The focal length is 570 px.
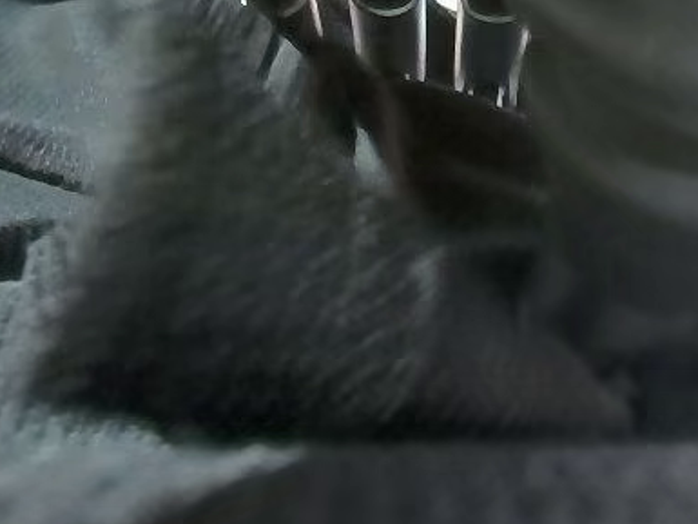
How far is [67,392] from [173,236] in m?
0.019

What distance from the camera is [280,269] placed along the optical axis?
0.068 m

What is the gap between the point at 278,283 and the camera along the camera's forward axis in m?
0.065

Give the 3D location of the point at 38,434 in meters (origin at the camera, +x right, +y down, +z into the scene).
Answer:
(-0.029, 0.016, 0.060)

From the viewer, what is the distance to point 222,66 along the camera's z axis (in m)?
0.076

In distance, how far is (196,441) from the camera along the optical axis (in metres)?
0.055

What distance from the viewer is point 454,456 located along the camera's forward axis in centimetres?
4.8

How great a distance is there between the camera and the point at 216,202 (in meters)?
0.063

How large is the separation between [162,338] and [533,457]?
0.114ft

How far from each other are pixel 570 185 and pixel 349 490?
0.037m

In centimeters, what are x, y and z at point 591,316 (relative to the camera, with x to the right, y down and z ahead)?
(2.9, 0.6, 6.3)

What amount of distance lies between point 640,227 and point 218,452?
4.7 cm

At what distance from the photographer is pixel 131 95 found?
0.066 m

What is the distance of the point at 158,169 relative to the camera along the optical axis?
6.0 cm

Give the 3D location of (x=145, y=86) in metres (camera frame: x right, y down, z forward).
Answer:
(-0.022, -0.020, 0.067)

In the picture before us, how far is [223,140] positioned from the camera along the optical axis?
6.8 cm
